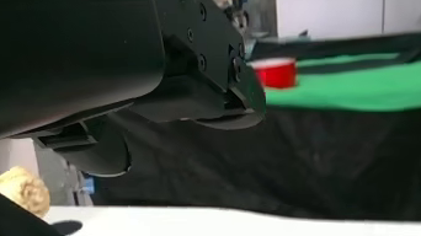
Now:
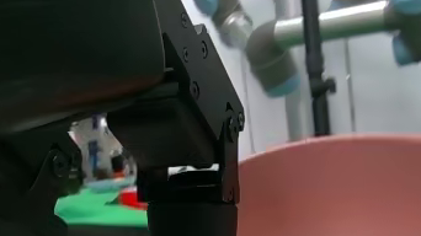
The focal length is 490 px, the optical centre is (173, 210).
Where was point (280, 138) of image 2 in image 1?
[417, 4]
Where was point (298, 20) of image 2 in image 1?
out of view
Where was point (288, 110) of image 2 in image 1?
out of view
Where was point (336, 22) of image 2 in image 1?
out of view
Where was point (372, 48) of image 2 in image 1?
out of view
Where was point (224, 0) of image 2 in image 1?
out of view
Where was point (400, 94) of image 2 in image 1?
out of view
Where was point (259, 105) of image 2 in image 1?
out of view
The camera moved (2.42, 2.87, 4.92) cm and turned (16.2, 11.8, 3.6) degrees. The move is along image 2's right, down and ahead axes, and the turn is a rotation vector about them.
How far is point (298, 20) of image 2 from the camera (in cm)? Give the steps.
Same point in image 1: out of view, so can't triangulate
Depth by eye ≈ 116.4 cm
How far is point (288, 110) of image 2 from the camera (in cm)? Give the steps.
Same point in image 1: out of view, so can't triangulate
Depth by eye ≈ 155.6 cm
